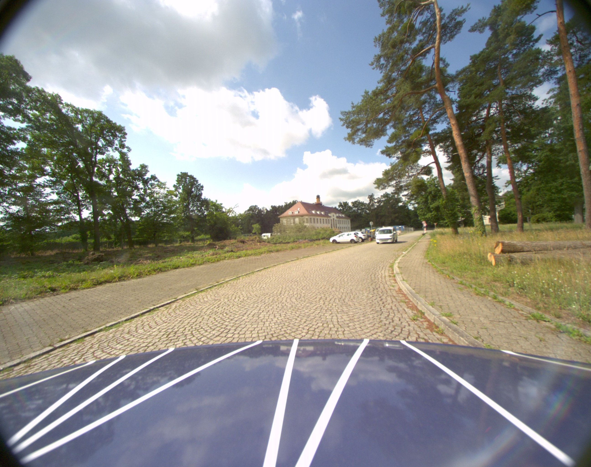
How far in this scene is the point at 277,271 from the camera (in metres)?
9.84

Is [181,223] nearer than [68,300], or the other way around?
[68,300]

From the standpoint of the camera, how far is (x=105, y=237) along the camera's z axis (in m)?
38.0

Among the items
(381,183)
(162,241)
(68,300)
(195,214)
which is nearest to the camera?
(68,300)

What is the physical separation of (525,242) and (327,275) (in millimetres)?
8737

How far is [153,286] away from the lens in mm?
8150

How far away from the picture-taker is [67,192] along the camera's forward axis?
3456cm

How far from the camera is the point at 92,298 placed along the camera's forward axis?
6.73 metres

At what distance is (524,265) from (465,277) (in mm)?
1314

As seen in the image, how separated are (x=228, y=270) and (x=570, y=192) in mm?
61885

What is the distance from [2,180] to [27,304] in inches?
1188

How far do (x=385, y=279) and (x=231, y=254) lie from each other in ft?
44.1

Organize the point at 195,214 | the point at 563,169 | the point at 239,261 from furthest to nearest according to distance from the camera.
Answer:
the point at 195,214, the point at 563,169, the point at 239,261

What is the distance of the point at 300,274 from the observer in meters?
8.61

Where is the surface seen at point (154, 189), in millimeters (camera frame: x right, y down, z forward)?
(-31203, -10163, 45458)

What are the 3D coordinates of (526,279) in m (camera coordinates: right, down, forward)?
(5.29, 1.00, 4.77)

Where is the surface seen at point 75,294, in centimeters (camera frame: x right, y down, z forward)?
(-791, 209, 742)

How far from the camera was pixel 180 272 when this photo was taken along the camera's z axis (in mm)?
11084

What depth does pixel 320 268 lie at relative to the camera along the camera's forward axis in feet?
32.4

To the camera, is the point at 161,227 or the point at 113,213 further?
the point at 161,227

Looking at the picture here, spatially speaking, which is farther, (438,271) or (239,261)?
(239,261)

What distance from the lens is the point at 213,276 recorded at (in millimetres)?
9621

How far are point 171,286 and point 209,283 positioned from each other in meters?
1.41
